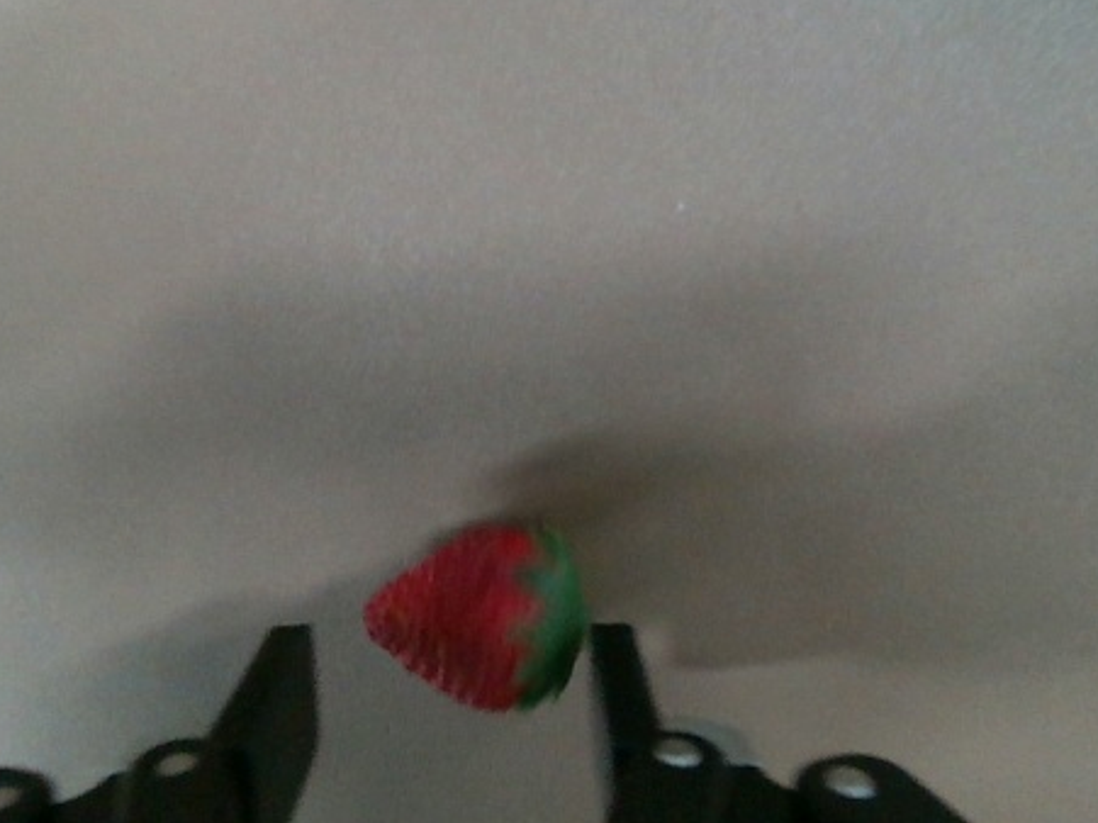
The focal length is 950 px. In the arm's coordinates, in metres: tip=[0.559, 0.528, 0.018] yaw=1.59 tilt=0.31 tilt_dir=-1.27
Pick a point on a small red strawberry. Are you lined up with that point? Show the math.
Small red strawberry: pixel (488, 619)
Going straight down, the gripper lands at: (450, 668)
Error right in the picture ≈ 0.011 m
Error up in the picture ≈ 0.017 m
Picture right, in the arm's axes = (cos(yaw), sin(yaw)) = (cos(1.59), sin(1.59)) = (-0.019, 1.000)
Picture up, in the arm's axes = (-sin(yaw), cos(yaw)) = (-1.000, -0.019)
Move = error right · picture right + error up · picture up = 0.011 · (-0.019, 1.000) + 0.017 · (-1.000, -0.019) = (-0.017, 0.011) m
Target = tip + move = (0.559, 0.528) + (-0.017, 0.011) = (0.542, 0.539) m
Length of the move = √((-0.017)² + 0.011²) = 0.02025 m
Lined up (within 0.02 m)? 0.02025 ≥ 0.02, so no
